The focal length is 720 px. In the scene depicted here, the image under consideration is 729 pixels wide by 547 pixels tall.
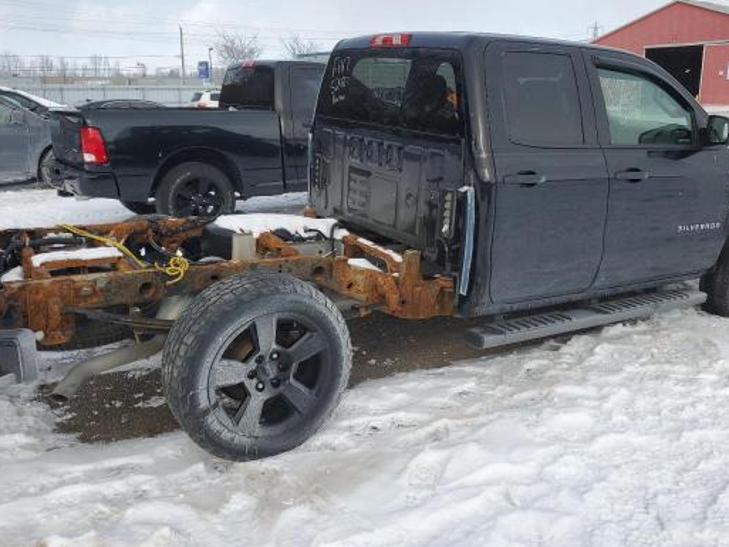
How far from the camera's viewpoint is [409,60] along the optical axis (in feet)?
13.8

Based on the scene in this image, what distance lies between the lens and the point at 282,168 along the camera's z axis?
26.9 feet

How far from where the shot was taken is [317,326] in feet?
11.0

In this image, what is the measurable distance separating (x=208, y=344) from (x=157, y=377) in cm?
145

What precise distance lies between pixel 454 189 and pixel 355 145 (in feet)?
3.31

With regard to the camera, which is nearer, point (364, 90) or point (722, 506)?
point (722, 506)

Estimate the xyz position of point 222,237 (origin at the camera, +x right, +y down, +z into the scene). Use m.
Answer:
(-0.84, -0.21, 4.24)

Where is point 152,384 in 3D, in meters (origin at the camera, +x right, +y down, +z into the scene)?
(-1.24, 0.65, 4.24)

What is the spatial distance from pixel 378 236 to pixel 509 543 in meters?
2.28

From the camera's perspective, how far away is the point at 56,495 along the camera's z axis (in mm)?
3023

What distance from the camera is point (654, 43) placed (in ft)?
122

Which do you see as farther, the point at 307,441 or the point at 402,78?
the point at 402,78

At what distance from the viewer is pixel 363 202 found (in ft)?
15.1

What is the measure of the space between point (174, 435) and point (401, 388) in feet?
4.16

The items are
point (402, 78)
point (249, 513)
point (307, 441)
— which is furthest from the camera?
point (402, 78)

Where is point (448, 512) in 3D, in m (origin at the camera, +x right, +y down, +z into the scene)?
(0.34, 0.96, 2.91)

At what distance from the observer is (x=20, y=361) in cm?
270

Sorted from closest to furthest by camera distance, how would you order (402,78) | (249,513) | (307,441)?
(249,513), (307,441), (402,78)

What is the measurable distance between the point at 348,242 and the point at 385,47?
122 centimetres

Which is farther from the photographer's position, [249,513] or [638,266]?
[638,266]

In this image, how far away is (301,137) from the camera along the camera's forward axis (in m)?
8.26

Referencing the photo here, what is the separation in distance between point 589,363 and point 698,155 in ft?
5.12

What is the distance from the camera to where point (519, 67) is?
3913mm
